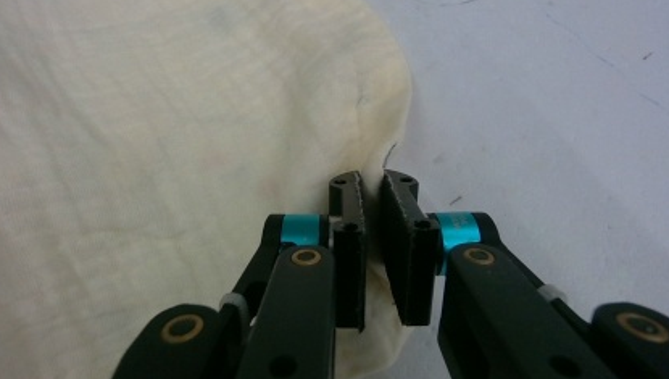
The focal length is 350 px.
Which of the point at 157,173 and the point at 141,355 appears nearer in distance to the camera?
the point at 141,355

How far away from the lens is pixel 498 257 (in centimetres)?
6.6

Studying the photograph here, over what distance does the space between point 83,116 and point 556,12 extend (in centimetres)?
18.1

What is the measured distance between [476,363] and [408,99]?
8.4 cm

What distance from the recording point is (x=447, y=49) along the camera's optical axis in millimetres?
128

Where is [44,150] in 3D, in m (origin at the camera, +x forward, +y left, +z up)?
(0.126, 0.106, 0.014)

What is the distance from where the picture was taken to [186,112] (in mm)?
127

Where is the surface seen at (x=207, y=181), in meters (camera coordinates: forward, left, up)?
(0.118, 0.043, 0.003)

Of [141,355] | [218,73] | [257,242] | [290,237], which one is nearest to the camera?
[141,355]

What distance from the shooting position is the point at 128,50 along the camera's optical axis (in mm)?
137

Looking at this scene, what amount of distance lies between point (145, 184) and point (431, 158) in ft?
0.318

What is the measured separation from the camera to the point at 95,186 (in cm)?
12.0

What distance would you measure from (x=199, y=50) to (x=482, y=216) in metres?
0.119

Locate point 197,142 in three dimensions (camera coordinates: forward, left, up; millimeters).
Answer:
(123, 48, 16)

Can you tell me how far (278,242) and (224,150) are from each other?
0.189 ft

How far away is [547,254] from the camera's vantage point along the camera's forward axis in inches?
4.11

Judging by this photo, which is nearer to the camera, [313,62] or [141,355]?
[141,355]

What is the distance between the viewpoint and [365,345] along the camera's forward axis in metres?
0.085

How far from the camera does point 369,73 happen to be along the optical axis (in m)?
0.106

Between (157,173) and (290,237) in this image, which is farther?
(157,173)

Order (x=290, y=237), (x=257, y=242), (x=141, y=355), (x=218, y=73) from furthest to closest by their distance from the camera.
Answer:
(x=218, y=73) → (x=257, y=242) → (x=290, y=237) → (x=141, y=355)

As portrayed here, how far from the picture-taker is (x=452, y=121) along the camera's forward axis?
0.119 metres

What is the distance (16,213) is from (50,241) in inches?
0.70
